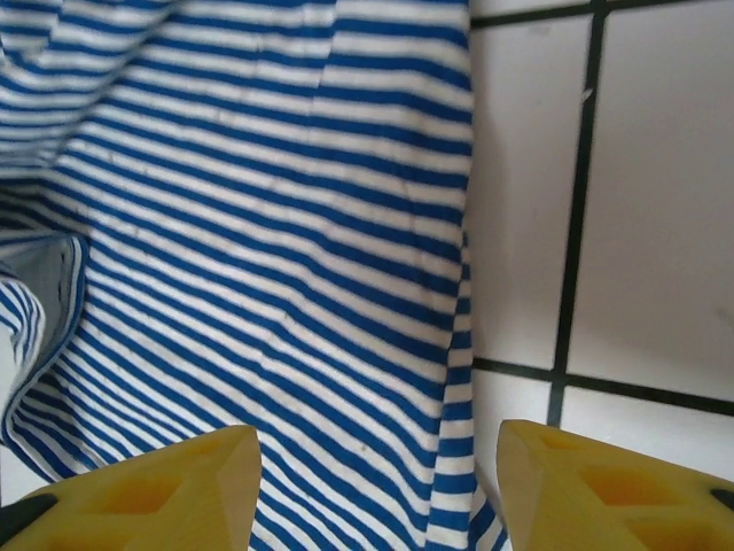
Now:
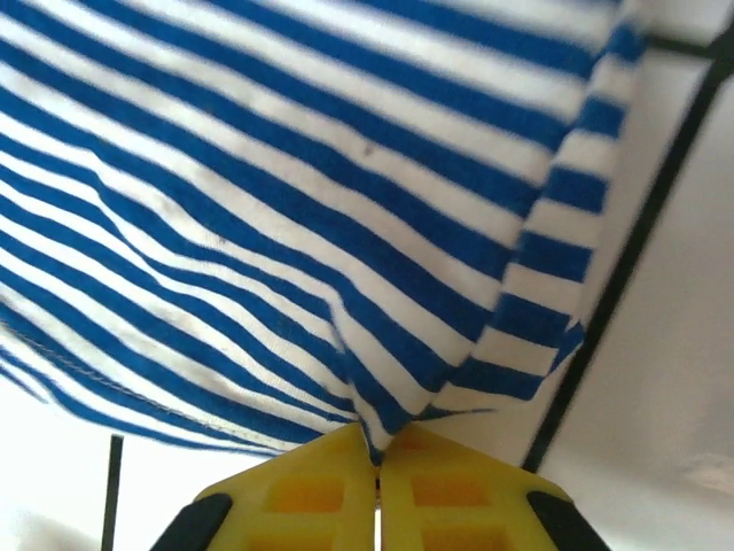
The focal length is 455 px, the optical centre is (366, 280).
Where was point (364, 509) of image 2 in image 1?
on the gripper
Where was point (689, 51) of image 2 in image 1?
[541, 373]
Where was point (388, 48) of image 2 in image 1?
[384, 382]
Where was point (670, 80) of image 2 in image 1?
[536, 388]
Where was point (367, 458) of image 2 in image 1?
on the gripper
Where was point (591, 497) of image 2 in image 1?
out of view
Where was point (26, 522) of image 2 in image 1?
out of view
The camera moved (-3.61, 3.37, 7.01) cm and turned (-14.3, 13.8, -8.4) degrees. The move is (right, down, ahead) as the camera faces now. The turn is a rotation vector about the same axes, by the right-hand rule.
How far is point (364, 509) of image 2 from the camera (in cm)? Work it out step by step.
In image 1: it moves with the camera, so can't triangulate
Estimated depth ≈ 6.1 cm
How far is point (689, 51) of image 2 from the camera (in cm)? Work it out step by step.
In image 1: (541, 373)
Lens distortion: small
Corrected for the turn = (541, 373) rotated by (14.3, -13.8, 8.4) degrees = (415, 271)
Shift in x = 415 - 689 = -274 px
Pixels from centre = 415 - 366 = 49 px
Depth = (focal length * move right - pixels from centre * move ahead) / shift = (455 * (-3.61) - 49 * 7.01) / (-274) = (-1642.55 - 343.49) / (-274) = -1986.04 / (-274) = 7.2 cm
